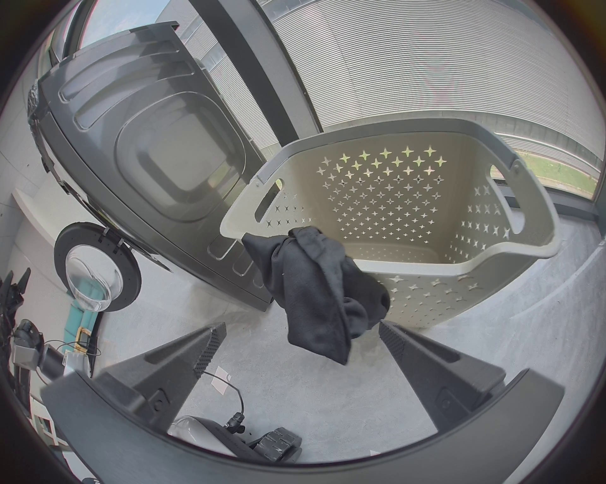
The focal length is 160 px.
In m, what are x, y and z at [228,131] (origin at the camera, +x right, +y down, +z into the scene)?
(-0.202, -0.300, 0.376)

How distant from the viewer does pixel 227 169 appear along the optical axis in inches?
15.18

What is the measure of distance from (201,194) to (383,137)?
0.388 meters

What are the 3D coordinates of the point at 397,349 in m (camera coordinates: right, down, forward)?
(0.054, 0.063, 0.075)

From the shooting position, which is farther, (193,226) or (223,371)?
(223,371)

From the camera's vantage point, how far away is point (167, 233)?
10.40 inches

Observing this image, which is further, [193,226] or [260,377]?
[260,377]

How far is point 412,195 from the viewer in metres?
0.299

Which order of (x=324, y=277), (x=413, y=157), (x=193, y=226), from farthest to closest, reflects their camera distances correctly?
(x=193, y=226), (x=413, y=157), (x=324, y=277)

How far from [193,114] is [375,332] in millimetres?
718

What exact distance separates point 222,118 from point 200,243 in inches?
13.42

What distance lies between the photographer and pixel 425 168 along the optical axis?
24.3cm

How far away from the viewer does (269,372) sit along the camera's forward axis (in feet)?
1.400

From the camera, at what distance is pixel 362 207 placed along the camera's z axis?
0.383m

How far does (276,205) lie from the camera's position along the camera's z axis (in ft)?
1.103

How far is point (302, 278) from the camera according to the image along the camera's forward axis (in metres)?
0.133

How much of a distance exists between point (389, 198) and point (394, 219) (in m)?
0.066

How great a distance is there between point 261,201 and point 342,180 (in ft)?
0.586

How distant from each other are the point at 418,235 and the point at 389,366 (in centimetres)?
34.7

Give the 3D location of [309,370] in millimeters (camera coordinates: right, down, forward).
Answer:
(21, 373, 393)

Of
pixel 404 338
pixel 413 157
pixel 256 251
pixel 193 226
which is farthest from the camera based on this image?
pixel 193 226

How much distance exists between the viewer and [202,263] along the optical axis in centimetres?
33.1

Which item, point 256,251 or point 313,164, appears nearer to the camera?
point 256,251
